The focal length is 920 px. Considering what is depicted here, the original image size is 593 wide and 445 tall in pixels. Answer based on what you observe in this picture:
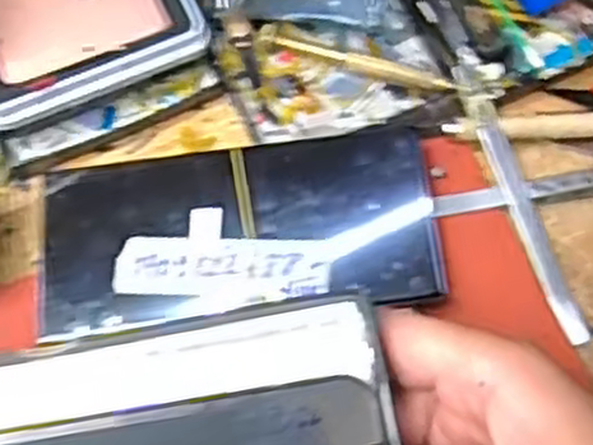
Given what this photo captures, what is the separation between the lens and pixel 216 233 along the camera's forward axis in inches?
15.04

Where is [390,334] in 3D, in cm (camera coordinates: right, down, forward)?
(2.9, 3.4, 28.4)

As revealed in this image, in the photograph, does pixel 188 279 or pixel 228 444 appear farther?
pixel 188 279

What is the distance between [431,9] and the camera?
428 mm

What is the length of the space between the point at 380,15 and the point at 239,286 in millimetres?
150

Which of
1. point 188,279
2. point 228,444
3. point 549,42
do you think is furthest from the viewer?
point 549,42

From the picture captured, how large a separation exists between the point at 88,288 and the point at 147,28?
0.113m

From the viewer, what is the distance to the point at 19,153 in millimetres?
420

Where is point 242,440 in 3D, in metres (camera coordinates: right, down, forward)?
(-0.015, 0.062, 0.271)

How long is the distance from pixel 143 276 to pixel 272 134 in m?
0.090

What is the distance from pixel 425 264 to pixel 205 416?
0.129 meters

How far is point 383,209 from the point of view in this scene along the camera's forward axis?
0.375 meters

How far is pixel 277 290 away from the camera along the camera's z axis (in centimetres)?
37.1

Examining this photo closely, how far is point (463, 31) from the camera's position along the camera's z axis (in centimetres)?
42.6

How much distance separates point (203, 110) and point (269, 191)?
70 millimetres

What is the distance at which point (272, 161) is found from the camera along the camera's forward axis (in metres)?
0.387

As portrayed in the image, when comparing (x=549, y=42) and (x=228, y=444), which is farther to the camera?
(x=549, y=42)

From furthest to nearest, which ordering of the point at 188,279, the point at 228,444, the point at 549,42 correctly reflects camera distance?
the point at 549,42, the point at 188,279, the point at 228,444

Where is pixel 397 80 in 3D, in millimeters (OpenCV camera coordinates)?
(47, -66, 420)

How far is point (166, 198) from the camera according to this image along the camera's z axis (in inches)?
15.27

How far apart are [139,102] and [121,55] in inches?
1.54

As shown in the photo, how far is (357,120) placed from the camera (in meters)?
0.420
